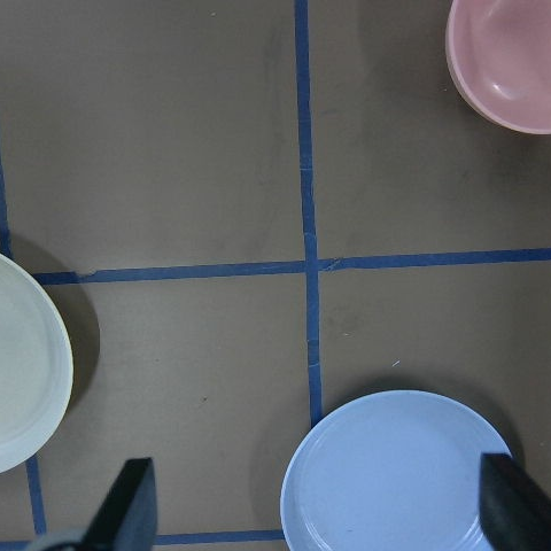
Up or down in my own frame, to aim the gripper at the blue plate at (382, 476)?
down

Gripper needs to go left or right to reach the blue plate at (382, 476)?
right

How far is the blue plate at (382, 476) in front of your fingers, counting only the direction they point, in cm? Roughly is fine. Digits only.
29

